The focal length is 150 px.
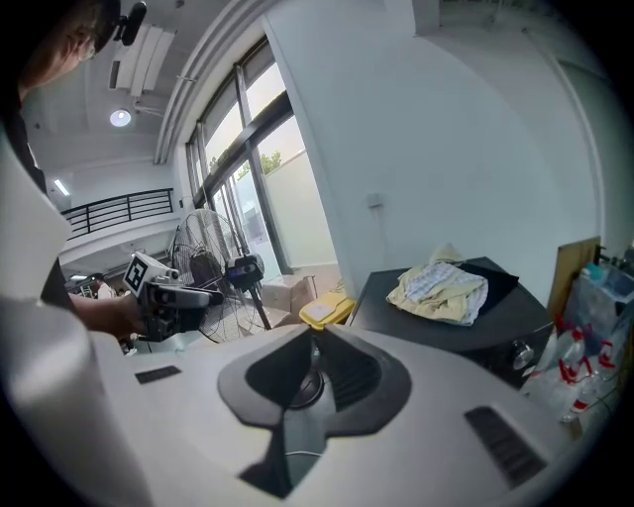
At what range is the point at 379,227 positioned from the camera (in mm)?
944

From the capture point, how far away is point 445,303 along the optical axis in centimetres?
33.5

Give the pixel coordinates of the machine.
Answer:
(496,326)

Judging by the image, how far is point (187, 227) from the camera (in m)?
3.020

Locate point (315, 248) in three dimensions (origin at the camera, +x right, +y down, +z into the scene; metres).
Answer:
(-0.014, -0.033, 1.676)

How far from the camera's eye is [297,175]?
1.536m

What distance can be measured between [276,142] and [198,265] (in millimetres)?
2720

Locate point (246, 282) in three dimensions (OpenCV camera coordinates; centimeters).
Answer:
(-39.2, 17.7, 77.5)

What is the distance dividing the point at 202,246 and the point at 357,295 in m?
3.134

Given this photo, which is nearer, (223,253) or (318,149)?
(318,149)

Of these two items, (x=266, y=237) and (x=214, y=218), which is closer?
(x=266, y=237)

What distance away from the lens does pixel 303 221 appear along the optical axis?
1655 millimetres

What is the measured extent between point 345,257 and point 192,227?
12.872ft

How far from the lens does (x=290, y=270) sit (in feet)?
6.419

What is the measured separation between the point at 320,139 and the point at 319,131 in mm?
67

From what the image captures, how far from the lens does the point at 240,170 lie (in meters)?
2.003

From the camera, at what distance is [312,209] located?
1550 mm

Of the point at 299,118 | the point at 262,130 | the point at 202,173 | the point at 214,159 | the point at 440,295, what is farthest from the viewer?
the point at 202,173
